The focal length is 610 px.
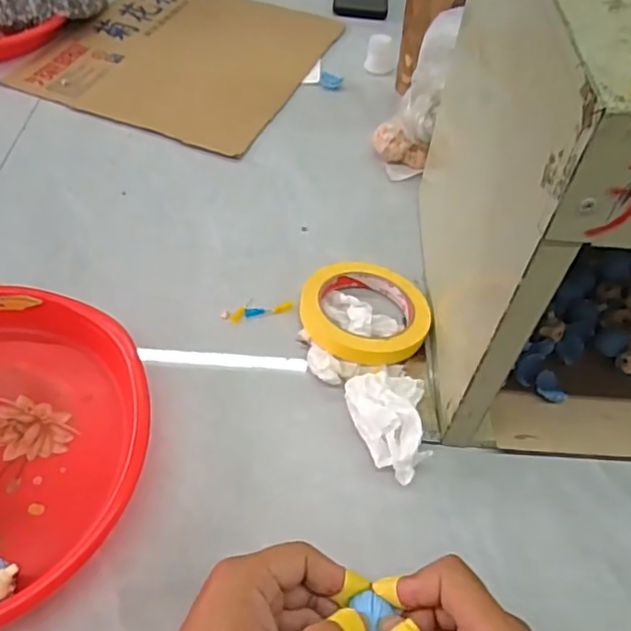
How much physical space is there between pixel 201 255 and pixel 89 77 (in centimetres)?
31.8

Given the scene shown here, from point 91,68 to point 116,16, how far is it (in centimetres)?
12.7

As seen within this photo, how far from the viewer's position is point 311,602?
0.352 m

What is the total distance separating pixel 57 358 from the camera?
470 millimetres

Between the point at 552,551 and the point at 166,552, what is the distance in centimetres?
25.4

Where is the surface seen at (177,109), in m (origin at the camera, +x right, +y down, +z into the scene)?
(-0.156, -0.233, 0.694)

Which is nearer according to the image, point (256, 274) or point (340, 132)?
point (256, 274)

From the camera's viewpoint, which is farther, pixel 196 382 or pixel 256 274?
pixel 256 274

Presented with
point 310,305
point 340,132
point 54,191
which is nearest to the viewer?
point 310,305

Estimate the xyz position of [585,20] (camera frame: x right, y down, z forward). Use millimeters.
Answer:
(127, -138, 288)

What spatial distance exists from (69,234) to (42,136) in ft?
0.511

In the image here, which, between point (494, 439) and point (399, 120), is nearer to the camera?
point (494, 439)

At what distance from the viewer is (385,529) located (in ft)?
1.355

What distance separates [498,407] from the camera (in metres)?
0.463

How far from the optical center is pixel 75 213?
22.98 inches

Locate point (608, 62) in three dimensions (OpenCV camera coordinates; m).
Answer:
(0.126, -0.109, 0.264)

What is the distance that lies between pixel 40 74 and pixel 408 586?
684mm

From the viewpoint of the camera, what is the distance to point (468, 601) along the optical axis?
1.009 ft

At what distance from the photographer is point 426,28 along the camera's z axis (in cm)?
65.7

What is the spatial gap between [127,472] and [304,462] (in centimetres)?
12.3

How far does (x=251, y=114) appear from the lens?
69.7 centimetres

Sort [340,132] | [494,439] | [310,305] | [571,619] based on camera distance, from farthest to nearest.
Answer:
[340,132], [310,305], [494,439], [571,619]

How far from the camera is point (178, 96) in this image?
0.708 m
